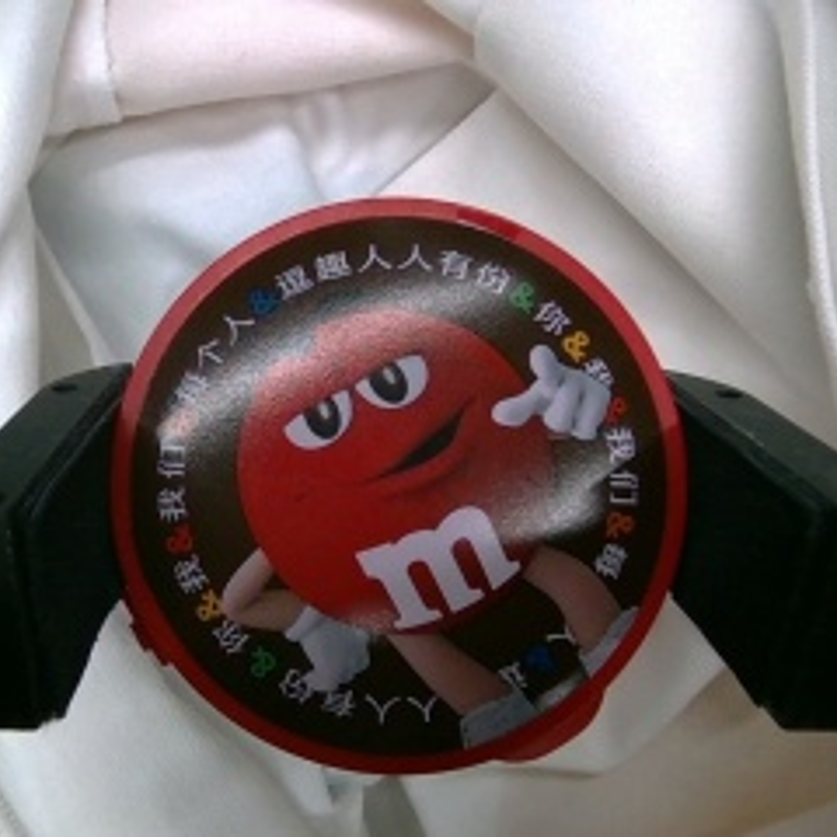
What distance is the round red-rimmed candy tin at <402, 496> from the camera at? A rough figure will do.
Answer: 8 centimeters.
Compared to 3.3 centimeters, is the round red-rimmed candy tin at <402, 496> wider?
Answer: Yes.
